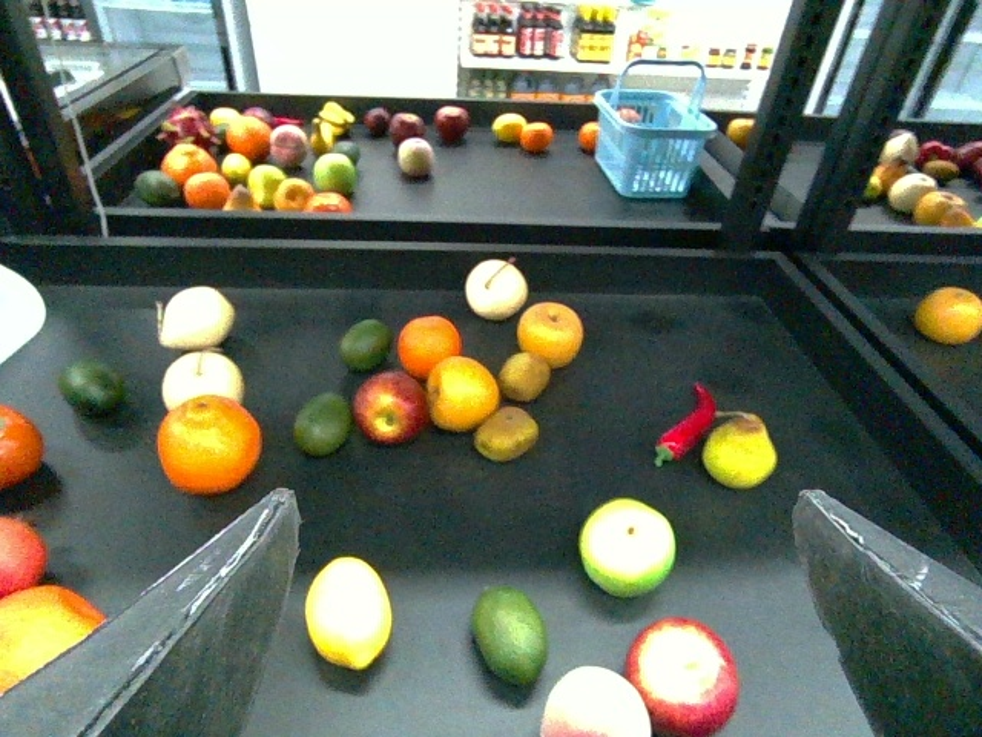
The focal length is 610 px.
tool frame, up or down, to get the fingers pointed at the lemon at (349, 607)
Down.
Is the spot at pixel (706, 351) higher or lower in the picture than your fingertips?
Higher.
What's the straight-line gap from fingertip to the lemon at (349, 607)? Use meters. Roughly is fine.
0.43 m.
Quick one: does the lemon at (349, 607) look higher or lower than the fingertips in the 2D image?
Lower.
